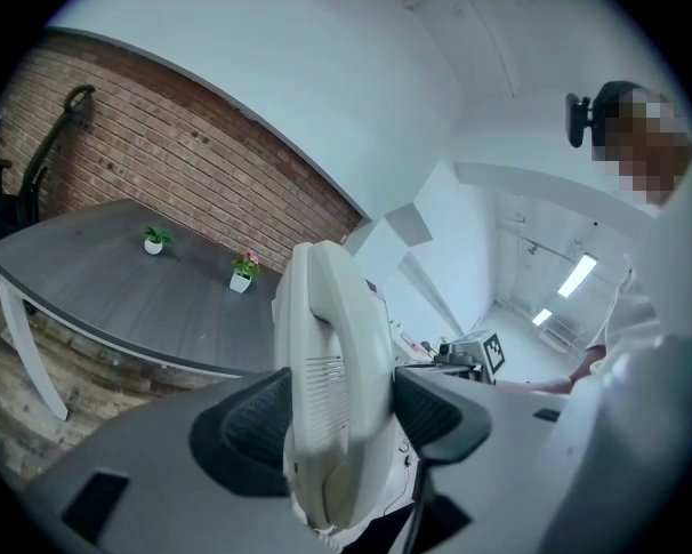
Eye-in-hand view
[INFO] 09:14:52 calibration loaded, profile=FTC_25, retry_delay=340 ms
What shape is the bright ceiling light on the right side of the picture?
A long, thin rectangle
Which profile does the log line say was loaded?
FTC_25
Who is nearer to the camera, the spot at (186,336) or the spot at (409,207)?
The spot at (186,336), it seems.
Tell me the distance between the handset near (323,334) and the spot at (409,207). Use centimeters. No need to be exact.
I get 109cm.
Less than 20cm between the lens and the handset near (323,334)? Yes or no?
yes
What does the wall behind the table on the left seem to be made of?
It seems to be made of reddish-brown bricks.
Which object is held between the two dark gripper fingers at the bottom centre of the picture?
A telephone
Please give distance of the spot at (360,430) from the spot at (186,336). Use centimeters. No need to be exact.
approx 43cm
